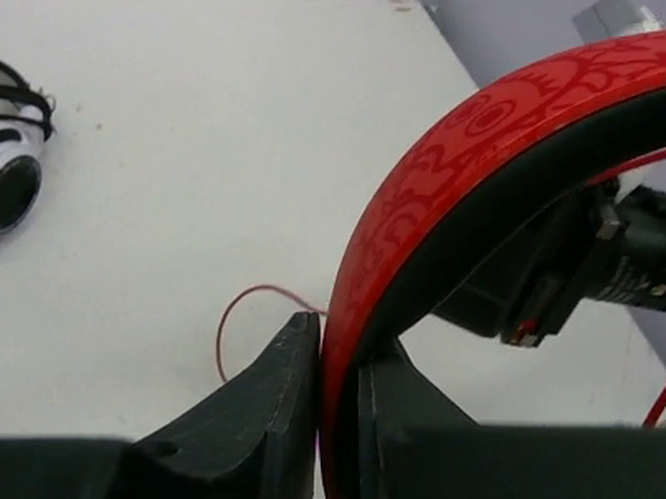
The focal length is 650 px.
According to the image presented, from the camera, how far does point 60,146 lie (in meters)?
0.592

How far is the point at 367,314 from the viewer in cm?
10.5

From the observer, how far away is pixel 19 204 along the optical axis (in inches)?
19.67

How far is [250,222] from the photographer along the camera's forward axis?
2.058ft

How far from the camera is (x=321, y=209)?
0.673 m

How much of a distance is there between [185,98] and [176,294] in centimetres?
23.6

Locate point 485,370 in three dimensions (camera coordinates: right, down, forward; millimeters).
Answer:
(152, 122, 639)

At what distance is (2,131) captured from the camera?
0.472 m

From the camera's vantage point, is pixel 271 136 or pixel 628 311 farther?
pixel 628 311

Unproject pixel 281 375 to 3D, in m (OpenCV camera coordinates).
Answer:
(-0.008, 0.020, 0.105)

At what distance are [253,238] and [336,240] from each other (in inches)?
3.45

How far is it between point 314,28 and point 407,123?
17.5 cm

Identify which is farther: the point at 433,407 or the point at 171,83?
the point at 171,83

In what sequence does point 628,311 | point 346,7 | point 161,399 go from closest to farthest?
1. point 161,399
2. point 628,311
3. point 346,7

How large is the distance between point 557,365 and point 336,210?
0.289 m

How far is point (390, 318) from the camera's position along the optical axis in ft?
0.353

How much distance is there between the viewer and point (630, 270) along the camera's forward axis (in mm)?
271
